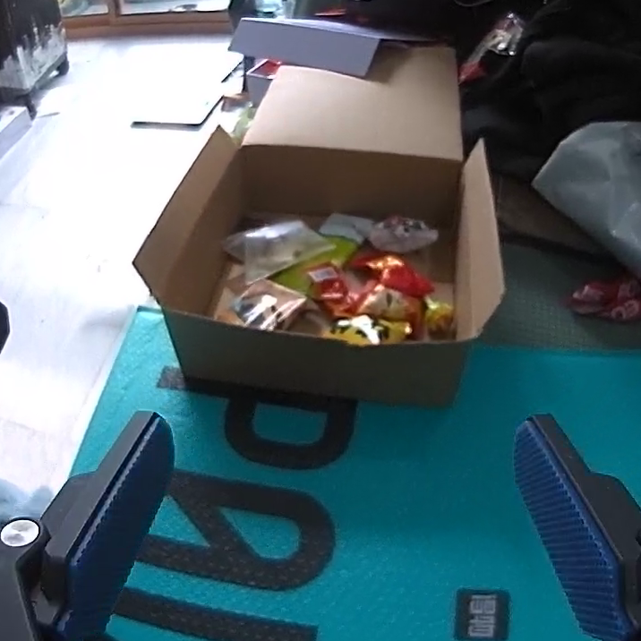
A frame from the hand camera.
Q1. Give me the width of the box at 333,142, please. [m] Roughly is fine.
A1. 0.28 m

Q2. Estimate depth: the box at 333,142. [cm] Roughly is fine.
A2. 56 cm

